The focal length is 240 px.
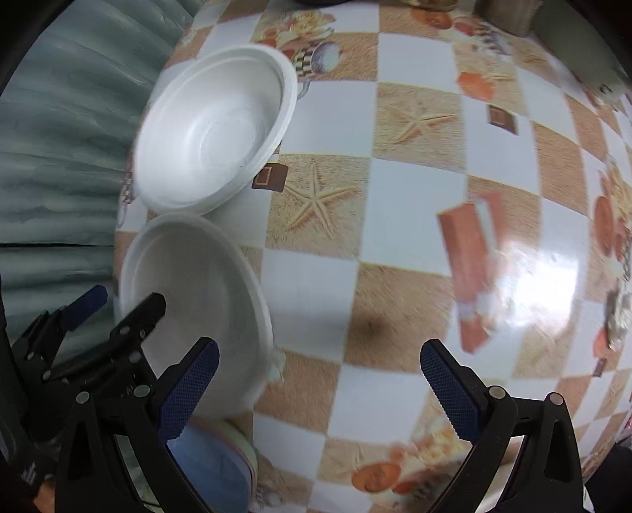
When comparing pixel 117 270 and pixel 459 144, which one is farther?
pixel 117 270

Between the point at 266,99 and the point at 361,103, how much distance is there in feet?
0.228

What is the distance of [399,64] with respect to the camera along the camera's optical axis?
0.418ft

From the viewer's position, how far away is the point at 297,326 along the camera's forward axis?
157 mm

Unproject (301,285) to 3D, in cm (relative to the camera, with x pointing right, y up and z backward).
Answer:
(-1.1, -1.1, -15.4)

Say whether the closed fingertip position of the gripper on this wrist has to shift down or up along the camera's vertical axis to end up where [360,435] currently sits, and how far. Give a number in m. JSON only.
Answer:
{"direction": "down", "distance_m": 0.090}

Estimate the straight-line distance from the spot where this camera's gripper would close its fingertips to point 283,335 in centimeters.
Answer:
4.0

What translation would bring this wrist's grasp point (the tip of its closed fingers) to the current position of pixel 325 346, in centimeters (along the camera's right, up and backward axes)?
(0.3, -1.5, -2.4)

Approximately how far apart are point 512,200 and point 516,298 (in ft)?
0.206

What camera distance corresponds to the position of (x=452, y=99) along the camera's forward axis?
122 millimetres

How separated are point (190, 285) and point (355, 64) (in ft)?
0.682

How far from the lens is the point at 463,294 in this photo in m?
0.131

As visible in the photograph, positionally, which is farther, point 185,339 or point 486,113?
point 185,339

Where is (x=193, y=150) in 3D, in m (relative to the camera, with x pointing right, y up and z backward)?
(-0.101, 0.094, -0.163)

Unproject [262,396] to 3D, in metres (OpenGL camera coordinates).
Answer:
(-0.042, -0.098, -0.165)

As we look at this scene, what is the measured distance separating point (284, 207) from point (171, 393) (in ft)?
0.404

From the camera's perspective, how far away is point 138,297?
163 mm

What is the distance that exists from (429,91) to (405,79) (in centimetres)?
2.0

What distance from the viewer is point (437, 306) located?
0.136 meters

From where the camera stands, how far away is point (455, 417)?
2.63 inches

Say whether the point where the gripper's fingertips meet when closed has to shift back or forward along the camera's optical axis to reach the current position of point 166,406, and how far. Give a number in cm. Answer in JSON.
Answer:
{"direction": "back", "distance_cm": 7.2}

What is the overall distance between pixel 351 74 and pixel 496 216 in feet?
0.458

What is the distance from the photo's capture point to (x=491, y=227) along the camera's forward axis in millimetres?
123

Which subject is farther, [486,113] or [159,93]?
[159,93]

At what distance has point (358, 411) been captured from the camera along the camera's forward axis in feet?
0.497
